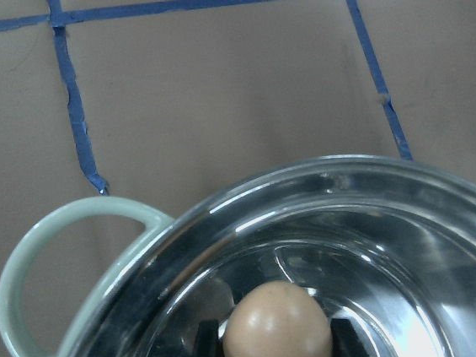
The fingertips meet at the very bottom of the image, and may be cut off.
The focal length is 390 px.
Right now, the egg is 0.028 meters from the gripper tips.
